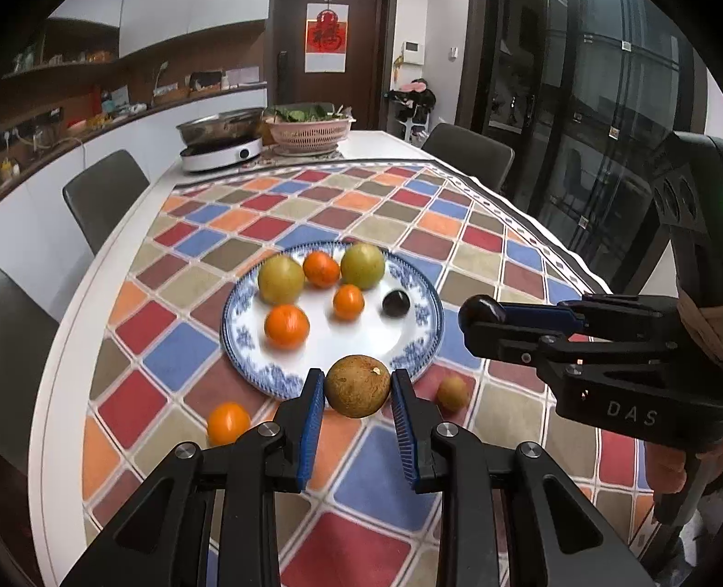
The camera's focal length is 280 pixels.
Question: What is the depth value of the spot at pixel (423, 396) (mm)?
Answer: 220

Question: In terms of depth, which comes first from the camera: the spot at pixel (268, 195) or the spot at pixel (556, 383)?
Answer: spot at pixel (556, 383)

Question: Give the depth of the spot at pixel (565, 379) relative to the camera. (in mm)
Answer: 79

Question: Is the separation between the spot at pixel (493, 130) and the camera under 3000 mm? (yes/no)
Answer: Yes

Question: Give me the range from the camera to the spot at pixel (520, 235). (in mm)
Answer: 457

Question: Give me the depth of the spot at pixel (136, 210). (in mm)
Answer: 483

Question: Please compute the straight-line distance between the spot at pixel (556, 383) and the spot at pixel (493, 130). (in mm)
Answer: 2256

